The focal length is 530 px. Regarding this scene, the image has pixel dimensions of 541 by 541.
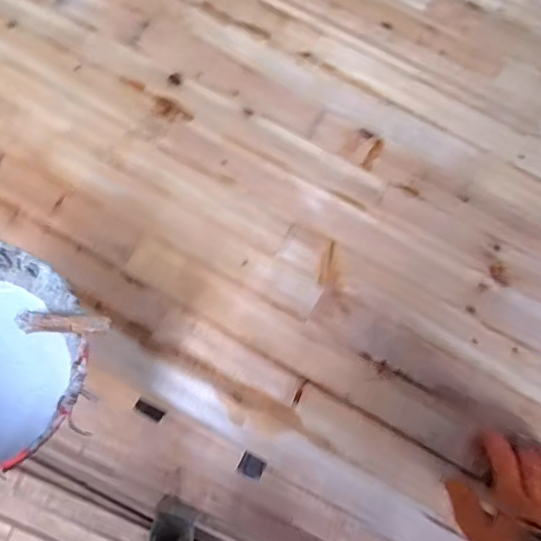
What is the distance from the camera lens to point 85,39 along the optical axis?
76.2 centimetres

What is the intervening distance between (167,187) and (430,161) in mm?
361

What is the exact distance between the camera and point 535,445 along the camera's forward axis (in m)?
0.596

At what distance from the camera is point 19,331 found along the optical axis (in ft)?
1.563

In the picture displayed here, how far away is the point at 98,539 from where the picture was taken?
3.843ft

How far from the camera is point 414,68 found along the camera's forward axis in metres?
0.801

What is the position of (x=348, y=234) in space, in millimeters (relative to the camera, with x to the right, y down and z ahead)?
(102, -46, 702)

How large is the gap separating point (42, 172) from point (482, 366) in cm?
60.3

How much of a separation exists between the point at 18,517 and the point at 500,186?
1194mm

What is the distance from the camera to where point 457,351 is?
64.9cm

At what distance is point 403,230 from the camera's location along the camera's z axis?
70.7 cm

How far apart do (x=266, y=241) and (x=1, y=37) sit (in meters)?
0.490

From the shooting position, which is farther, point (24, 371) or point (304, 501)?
point (304, 501)

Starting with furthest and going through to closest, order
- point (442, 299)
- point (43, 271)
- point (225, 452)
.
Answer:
point (225, 452) → point (442, 299) → point (43, 271)

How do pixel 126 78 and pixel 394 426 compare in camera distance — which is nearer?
pixel 394 426

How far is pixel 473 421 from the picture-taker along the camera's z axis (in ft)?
2.065

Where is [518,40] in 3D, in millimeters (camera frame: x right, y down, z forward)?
(374, -347, 841)

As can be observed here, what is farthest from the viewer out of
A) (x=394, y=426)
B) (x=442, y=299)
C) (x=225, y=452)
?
(x=225, y=452)

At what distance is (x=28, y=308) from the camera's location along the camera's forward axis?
1.573ft

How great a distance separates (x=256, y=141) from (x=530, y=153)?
1.245 feet

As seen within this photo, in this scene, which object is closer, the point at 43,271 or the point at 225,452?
the point at 43,271

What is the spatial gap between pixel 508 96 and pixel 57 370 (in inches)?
28.62

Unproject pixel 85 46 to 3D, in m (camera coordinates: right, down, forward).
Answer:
(-0.267, -0.322, 0.758)
